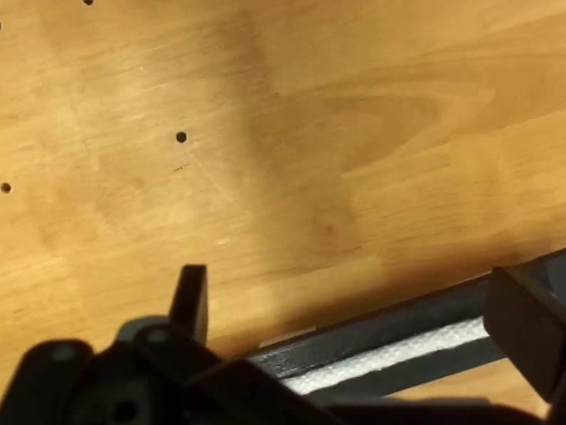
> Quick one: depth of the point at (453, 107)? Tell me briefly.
The depth at the point at (453, 107) is 450 millimetres.
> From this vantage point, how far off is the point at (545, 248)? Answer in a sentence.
The camera is separated from the point at (545, 248) by 471 millimetres.
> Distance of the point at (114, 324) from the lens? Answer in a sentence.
Judging by eye, the point at (114, 324) is 462 millimetres from the camera.
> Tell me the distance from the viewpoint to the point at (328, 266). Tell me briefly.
The point at (328, 266) sits 464 millimetres from the camera.
